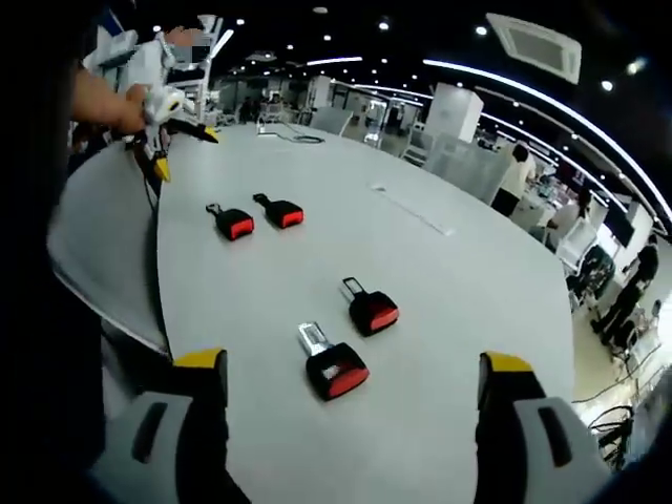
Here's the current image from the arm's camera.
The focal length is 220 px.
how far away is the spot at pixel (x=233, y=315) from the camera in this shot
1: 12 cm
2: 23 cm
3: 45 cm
2
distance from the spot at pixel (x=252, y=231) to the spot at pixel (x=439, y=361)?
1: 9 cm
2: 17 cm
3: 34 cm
3
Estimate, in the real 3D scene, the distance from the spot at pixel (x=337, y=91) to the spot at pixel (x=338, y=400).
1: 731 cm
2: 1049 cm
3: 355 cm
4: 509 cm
1
